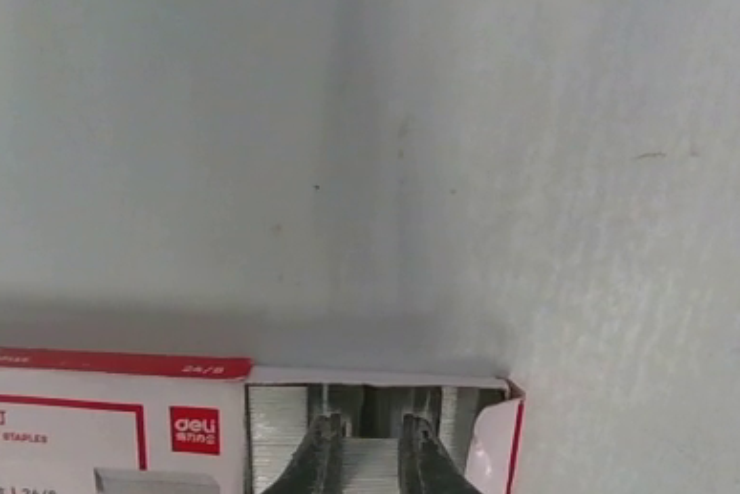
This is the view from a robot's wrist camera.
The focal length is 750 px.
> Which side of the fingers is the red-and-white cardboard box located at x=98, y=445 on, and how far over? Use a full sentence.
With respect to the gripper tips, the lateral displacement of the red-and-white cardboard box located at x=98, y=445 is 54 mm left.
